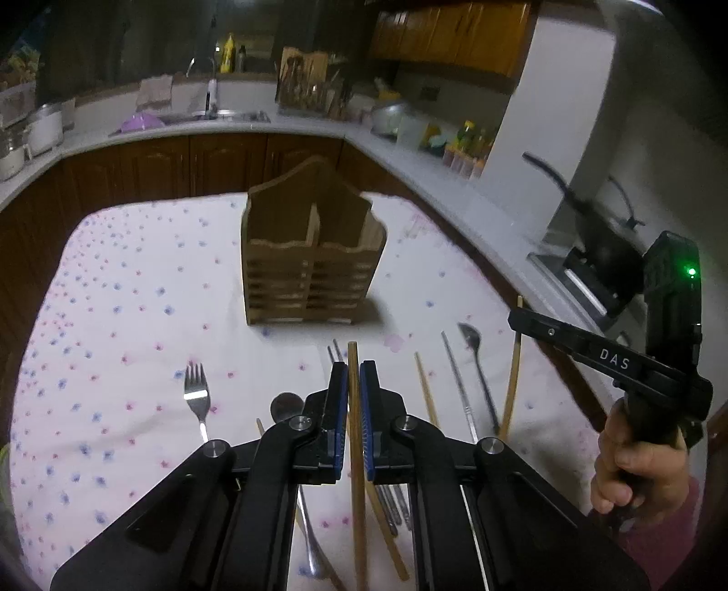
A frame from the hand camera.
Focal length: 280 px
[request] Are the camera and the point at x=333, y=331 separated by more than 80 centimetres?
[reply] No
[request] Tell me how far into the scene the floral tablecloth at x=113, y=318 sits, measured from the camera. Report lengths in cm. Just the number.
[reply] 26.4
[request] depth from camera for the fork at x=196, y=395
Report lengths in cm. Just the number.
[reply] 23.8
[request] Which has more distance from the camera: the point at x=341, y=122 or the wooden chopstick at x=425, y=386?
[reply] point at x=341, y=122
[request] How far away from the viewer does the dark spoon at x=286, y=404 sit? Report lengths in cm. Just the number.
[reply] 25.0
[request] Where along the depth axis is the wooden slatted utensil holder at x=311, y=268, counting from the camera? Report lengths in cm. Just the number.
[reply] 28.8
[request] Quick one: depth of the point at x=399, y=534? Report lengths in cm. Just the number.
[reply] 18.4
